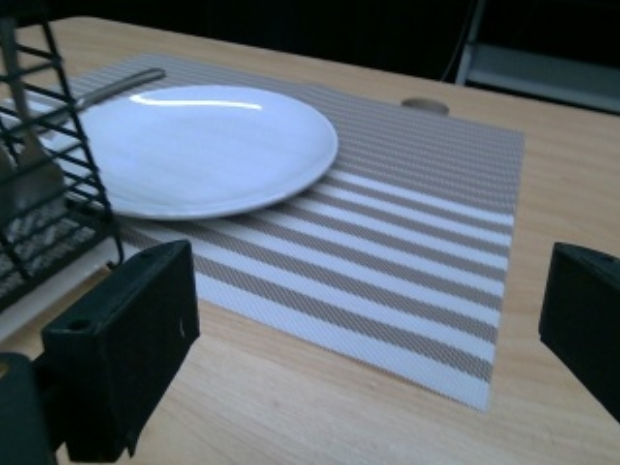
Measured from the camera, point (196,219) is 27 centimeters away.
Measured from the camera, point (216,33) is 154 centimeters away.
Measured from the camera, point (589,324) is 7 centimeters away.
